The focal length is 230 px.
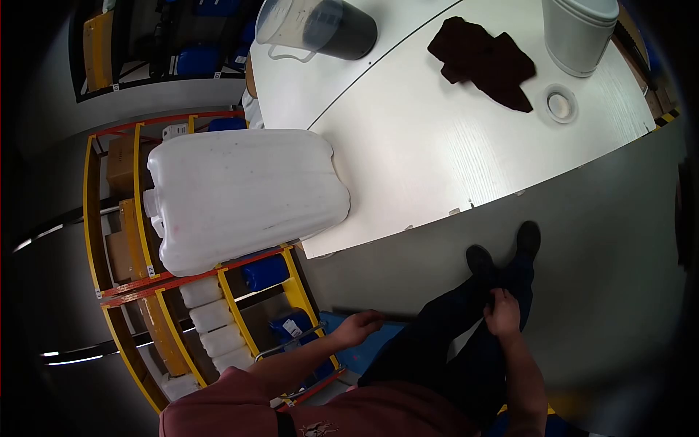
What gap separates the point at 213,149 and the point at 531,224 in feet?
3.609

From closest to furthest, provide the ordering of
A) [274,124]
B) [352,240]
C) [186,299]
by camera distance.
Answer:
1. [352,240]
2. [274,124]
3. [186,299]

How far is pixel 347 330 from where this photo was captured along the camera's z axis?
45.2 centimetres

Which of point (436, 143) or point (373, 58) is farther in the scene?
point (373, 58)

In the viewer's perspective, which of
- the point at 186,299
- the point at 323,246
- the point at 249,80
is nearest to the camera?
the point at 323,246

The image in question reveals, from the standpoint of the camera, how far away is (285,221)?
347 millimetres

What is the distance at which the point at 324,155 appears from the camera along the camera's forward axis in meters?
0.440

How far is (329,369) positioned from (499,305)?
2.116 meters

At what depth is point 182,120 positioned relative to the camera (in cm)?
180.9

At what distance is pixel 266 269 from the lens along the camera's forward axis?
2.087 meters

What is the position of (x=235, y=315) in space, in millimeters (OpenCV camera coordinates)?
(-1053, 911, 1661)

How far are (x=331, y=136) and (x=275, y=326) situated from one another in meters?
2.059

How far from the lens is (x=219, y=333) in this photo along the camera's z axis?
1470 mm

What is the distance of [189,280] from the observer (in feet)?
4.730

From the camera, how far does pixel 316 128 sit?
0.518 metres

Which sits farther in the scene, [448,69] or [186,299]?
[186,299]

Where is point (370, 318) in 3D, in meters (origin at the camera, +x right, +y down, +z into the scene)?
(0.043, 0.247, 0.489)

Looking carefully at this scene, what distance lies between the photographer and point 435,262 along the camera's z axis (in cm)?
103.1

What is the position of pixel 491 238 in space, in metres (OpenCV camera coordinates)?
(0.605, 0.105, 0.837)

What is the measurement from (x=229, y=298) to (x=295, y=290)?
711 millimetres

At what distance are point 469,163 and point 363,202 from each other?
0.232 m

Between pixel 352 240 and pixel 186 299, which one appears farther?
pixel 186 299

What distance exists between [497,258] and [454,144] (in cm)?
75.7
